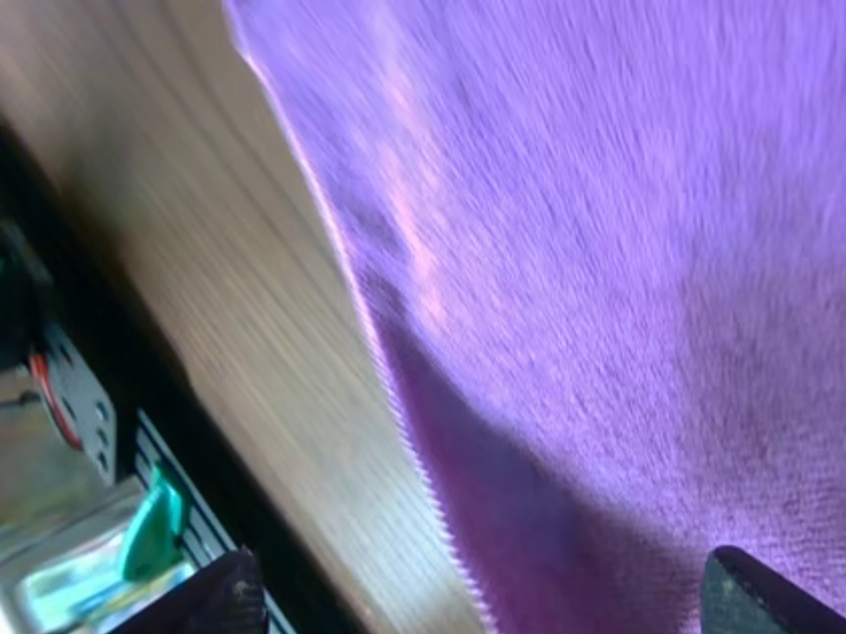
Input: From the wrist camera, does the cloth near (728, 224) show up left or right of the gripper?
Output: right
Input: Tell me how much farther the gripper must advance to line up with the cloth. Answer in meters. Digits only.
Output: 0.037
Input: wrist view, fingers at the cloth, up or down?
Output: up
